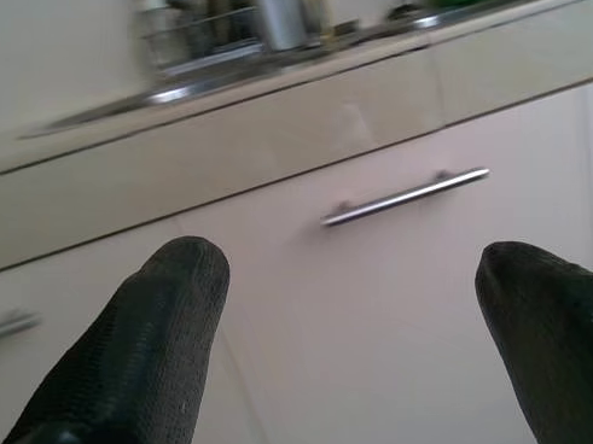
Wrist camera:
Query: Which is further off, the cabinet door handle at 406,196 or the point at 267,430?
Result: The point at 267,430
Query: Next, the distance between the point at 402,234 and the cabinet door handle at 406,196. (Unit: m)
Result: Approx. 0.051m
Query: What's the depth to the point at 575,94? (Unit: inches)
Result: Approx. 17.2in
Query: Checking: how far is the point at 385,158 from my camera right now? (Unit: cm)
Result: Approx. 42.7cm
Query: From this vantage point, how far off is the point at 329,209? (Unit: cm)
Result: Approx. 43.7cm
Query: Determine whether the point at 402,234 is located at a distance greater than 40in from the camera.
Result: No
